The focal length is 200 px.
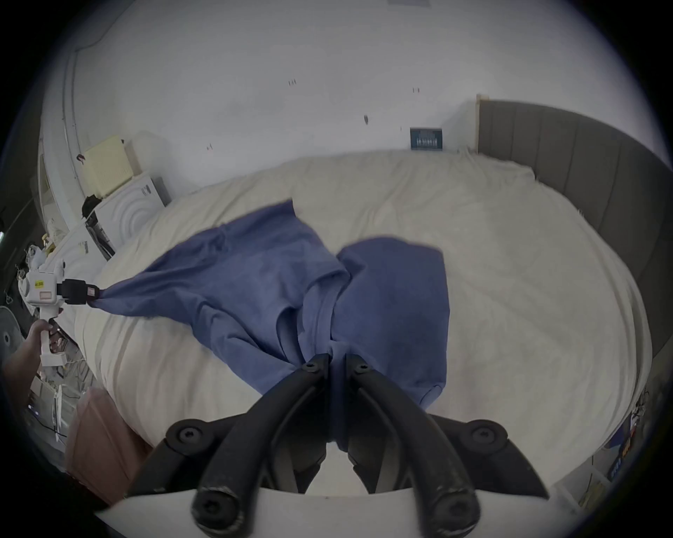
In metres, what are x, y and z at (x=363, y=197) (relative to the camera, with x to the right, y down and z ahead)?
(0.063, -0.165, 0.436)

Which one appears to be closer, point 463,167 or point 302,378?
point 302,378

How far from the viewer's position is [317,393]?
7.4 centimetres

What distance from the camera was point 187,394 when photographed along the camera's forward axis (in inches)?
6.75

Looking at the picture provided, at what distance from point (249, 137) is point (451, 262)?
47.97 inches

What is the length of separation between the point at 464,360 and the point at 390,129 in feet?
3.518

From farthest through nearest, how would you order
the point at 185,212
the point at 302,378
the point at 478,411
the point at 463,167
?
the point at 185,212 > the point at 463,167 > the point at 478,411 > the point at 302,378

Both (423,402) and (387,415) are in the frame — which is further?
(423,402)

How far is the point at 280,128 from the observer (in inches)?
35.06

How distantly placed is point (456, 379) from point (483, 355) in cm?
4.1

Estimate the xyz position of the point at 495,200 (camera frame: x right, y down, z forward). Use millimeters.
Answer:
(349, -150, 329)

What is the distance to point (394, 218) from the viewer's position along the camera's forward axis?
347mm

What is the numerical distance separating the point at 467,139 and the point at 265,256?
1176 millimetres

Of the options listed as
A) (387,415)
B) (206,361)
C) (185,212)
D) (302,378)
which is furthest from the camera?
(185,212)

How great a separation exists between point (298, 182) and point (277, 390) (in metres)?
0.650

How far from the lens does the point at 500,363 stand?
0.465ft

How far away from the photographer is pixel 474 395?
0.131 m

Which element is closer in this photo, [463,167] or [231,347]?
[231,347]

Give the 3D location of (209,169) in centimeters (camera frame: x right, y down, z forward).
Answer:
(-86.5, -68.6, 107.3)

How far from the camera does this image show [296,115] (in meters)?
0.836

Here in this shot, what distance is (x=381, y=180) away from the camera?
1.654 ft

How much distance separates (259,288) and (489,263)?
31.8 cm

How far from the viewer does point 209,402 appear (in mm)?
165
